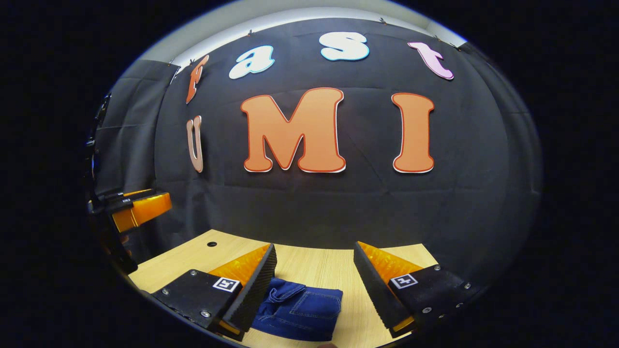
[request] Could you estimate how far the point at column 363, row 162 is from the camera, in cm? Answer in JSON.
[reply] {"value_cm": 43.6}
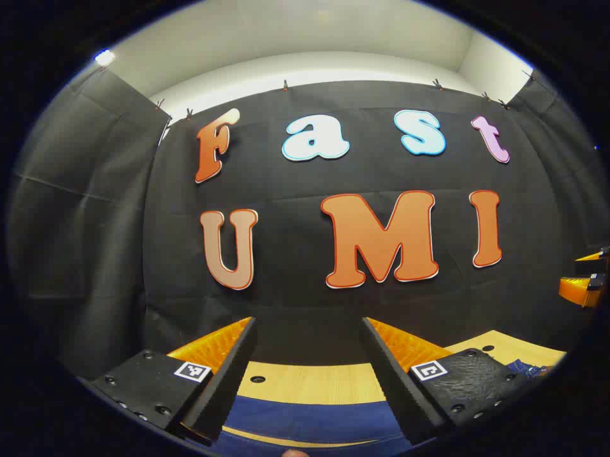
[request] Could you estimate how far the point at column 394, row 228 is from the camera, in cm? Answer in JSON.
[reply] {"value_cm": 52.2}
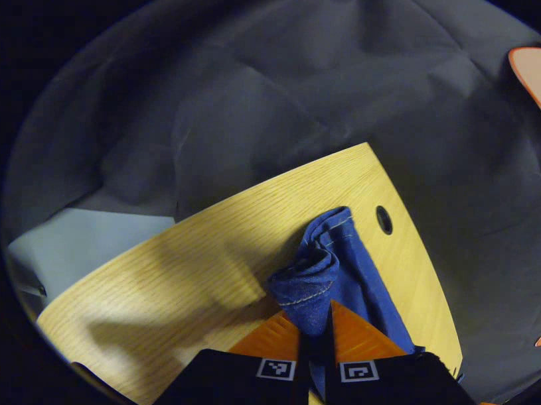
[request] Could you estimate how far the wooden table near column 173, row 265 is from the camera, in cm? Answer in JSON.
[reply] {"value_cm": 13.0}
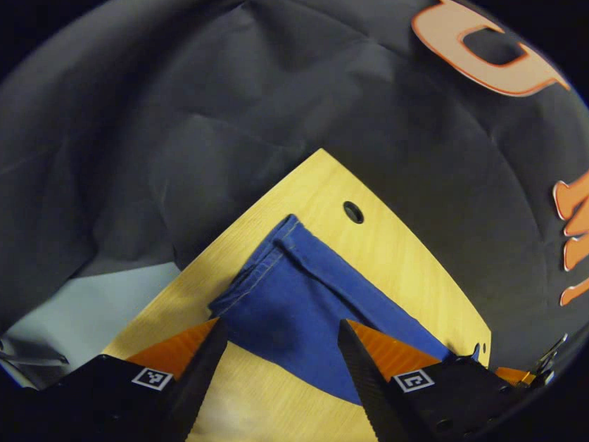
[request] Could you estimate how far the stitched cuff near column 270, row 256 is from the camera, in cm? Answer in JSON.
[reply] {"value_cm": 27.3}
